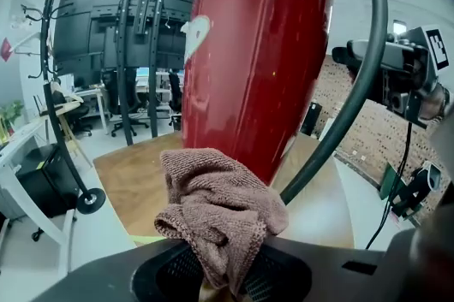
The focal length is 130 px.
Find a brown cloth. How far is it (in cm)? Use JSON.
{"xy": [216, 229], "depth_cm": 7.8}
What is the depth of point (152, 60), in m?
0.66
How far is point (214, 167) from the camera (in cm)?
9.4
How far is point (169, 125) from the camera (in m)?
2.40
